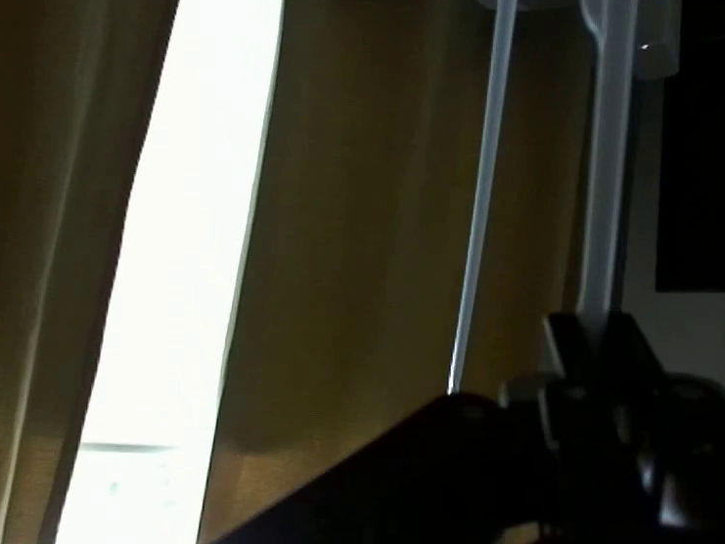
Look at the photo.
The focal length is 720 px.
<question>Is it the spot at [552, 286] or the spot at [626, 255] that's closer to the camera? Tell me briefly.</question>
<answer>I'd say the spot at [552, 286].</answer>
